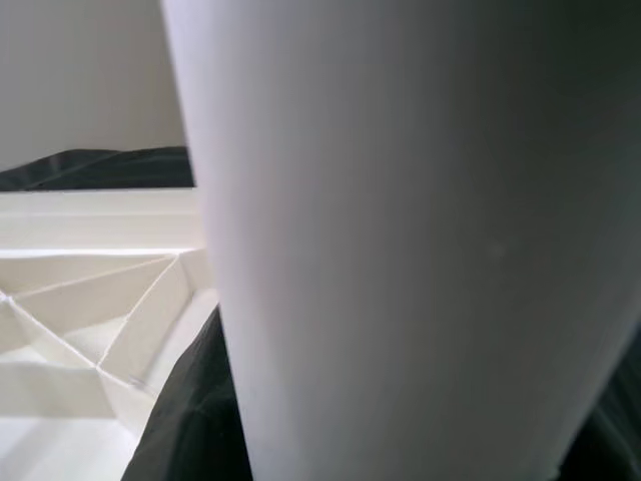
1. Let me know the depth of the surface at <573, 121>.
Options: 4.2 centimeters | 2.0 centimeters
4.2 centimeters
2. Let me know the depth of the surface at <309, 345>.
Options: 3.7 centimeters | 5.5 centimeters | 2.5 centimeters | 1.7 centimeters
5.5 centimeters
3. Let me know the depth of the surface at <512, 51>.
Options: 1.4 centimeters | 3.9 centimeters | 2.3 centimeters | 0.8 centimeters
3.9 centimeters
